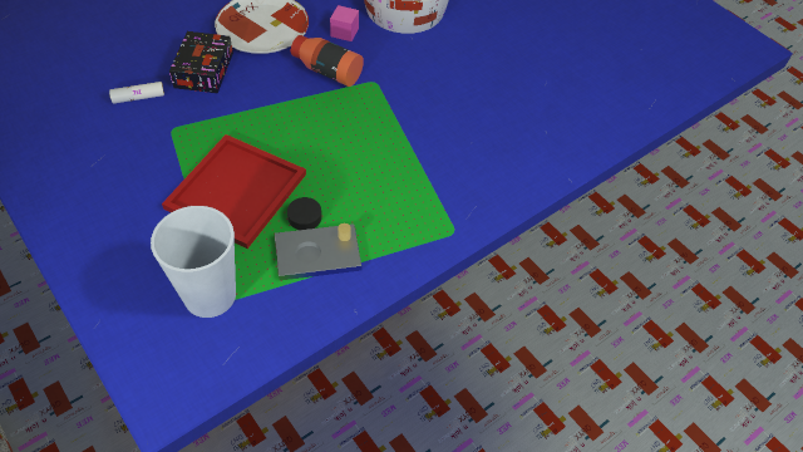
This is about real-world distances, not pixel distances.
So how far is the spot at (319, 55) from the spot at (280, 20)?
135 millimetres
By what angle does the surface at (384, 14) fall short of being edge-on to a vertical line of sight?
7 deg
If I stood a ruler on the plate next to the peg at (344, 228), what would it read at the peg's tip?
15 millimetres
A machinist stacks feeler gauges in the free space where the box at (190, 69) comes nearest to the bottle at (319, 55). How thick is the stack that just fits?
84 millimetres
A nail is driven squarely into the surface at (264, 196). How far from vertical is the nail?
1 deg
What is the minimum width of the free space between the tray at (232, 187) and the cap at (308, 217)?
13 millimetres
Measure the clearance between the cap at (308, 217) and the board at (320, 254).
5 millimetres
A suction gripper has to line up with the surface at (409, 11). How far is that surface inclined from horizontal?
87 deg
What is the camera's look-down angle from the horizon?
53 deg
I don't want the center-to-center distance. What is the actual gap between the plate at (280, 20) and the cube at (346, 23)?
33 millimetres
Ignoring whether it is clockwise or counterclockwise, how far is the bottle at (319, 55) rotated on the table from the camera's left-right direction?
30 deg
